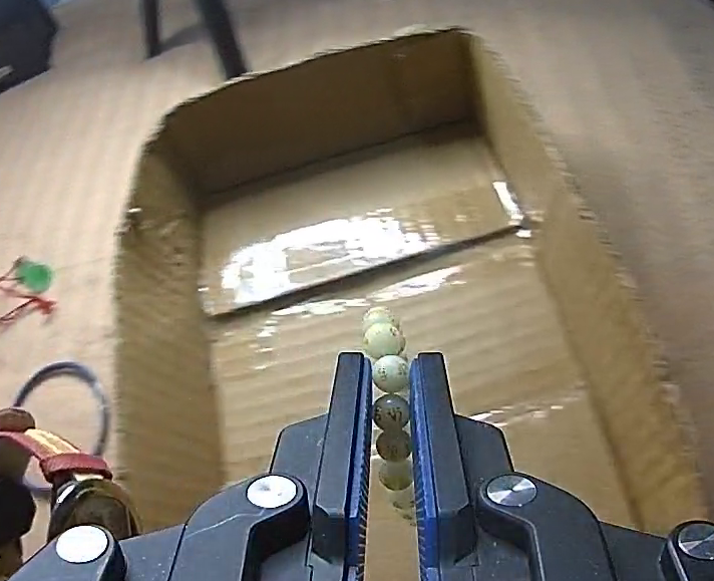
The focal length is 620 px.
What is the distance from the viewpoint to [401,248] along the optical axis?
282mm

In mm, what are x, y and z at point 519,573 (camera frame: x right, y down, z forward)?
(20, 36, 71)

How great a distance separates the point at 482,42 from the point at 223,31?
0.184 metres

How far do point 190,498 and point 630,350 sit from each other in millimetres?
167

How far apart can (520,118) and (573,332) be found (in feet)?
0.297

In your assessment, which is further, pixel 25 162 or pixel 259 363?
pixel 25 162

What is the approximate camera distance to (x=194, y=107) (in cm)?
28.2

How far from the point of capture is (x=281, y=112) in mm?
295

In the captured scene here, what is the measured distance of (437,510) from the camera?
0.079 meters

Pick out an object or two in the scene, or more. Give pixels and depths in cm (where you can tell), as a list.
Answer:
- bracelet beads (388, 368)
- box (162, 188): 28.5 cm

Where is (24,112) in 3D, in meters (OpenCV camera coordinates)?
(-0.276, -0.137, 0.440)

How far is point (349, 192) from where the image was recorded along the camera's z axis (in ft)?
1.003

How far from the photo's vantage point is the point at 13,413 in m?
0.149

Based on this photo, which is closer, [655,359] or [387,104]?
[655,359]

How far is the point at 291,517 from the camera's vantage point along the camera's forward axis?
0.078 m

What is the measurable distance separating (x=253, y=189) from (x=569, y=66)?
0.193 metres

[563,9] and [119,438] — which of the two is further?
[563,9]

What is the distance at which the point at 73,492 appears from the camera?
0.430ft
